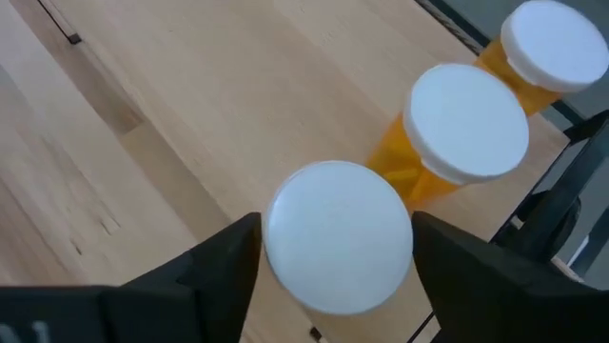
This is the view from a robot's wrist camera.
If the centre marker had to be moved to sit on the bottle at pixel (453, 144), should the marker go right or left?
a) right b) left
a)
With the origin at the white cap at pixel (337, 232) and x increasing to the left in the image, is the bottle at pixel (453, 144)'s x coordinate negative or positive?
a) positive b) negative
b)
